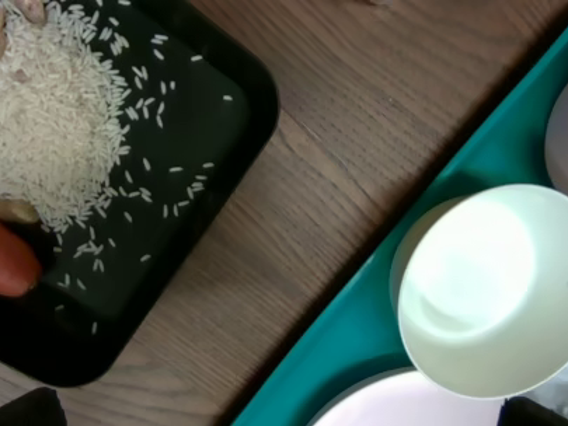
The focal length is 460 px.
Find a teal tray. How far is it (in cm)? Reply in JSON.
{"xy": [347, 349], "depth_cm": 28.8}
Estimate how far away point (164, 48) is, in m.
0.230
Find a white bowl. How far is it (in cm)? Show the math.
Pixel: (502, 287)
Edge pixels: (475, 195), (531, 389)
Apparent size = sqrt((531 - 475)^2 + (389 - 195)^2) = 202 px
Physical size ≈ 11.5 cm
Distance = focal length * physical size / apparent size = 460 * 11.5 / 202 = 26.2 cm
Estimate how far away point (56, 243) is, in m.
0.246
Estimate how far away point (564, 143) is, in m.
0.244
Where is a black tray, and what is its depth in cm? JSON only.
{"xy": [38, 338], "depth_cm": 24.8}
